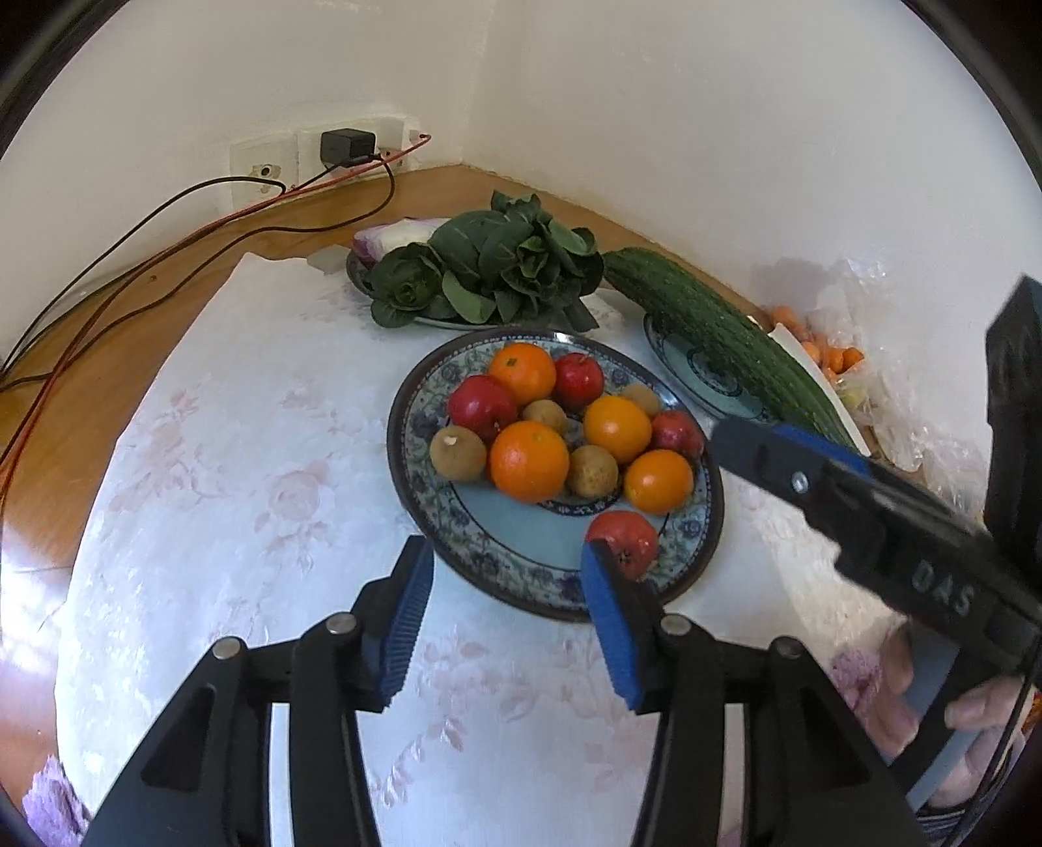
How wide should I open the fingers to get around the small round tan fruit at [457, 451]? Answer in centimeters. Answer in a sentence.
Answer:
The real width of the small round tan fruit at [457, 451] is roughly 2.5 centimetres.
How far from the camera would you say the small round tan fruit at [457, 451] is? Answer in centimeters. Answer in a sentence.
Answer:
The small round tan fruit at [457, 451] lies at roughly 16.5 centimetres from the camera.
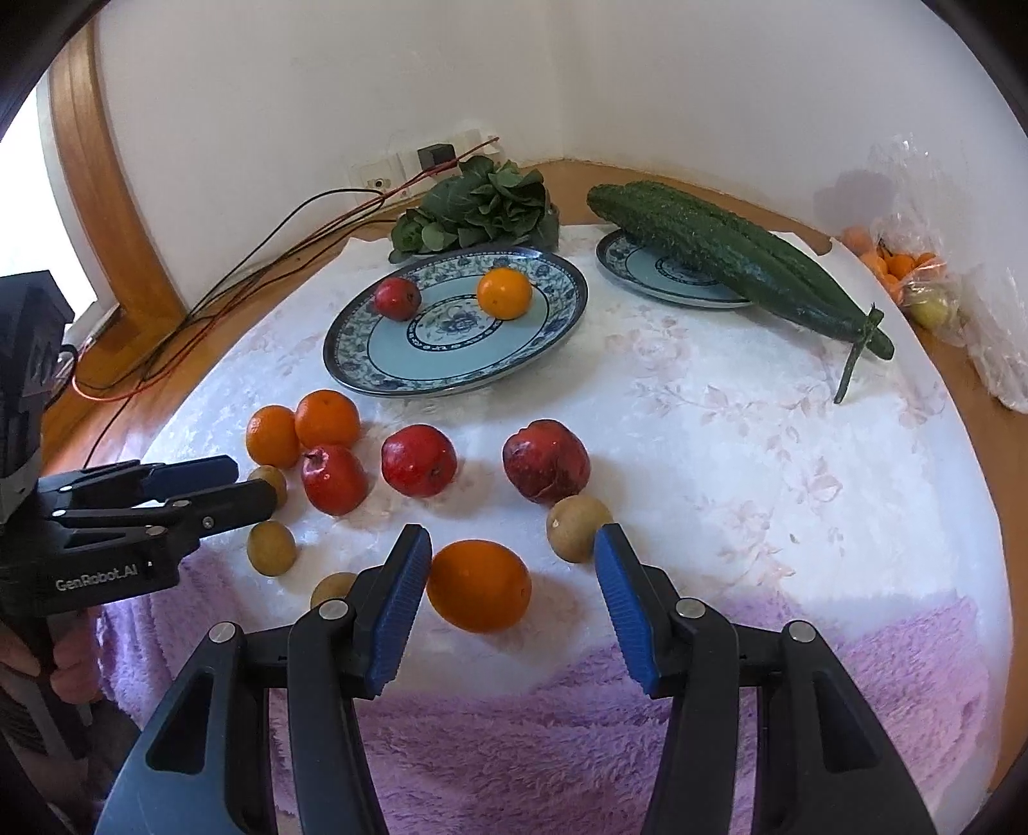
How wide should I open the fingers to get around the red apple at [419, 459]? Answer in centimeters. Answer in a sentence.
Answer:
The real width of the red apple at [419, 459] is roughly 3.1 centimetres.
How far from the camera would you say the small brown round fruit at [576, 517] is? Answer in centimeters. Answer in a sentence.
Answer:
The small brown round fruit at [576, 517] lies at roughly 13.0 centimetres from the camera.
